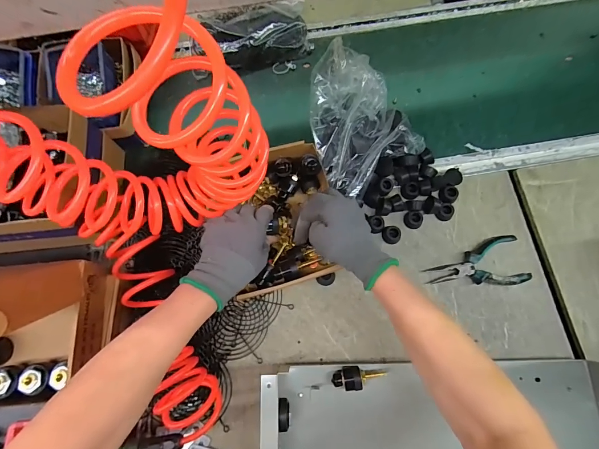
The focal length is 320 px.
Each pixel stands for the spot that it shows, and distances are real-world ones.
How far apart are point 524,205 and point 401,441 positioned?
43.0cm

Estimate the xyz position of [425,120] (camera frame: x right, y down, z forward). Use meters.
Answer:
(0.233, -0.192, 0.595)

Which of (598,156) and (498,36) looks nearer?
(598,156)

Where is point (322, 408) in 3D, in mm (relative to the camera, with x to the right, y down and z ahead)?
(32, 262, 455)

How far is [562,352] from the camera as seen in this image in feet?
1.594

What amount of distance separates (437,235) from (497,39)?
43.5 centimetres

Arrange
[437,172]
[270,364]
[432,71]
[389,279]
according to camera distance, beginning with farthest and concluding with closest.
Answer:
[432,71] > [437,172] > [270,364] > [389,279]

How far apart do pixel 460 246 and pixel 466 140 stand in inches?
7.79

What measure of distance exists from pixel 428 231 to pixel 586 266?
249mm

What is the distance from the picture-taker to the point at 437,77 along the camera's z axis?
0.617 metres

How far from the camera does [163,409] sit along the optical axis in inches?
15.61

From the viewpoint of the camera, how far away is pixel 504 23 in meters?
0.652

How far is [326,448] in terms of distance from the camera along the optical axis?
451 mm

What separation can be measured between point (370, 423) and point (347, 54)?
0.543m

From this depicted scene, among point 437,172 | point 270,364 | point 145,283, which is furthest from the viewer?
point 437,172

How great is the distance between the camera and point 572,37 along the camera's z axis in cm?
64.0

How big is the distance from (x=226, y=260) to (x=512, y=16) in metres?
0.756

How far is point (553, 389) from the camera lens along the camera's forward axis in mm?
456

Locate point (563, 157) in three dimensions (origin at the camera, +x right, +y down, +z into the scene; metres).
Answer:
(0.467, -0.118, 0.569)

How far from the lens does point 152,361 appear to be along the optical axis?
11.78 inches

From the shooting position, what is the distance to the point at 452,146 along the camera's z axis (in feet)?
1.897

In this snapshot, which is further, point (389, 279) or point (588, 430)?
point (588, 430)

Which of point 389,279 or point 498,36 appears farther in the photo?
point 498,36
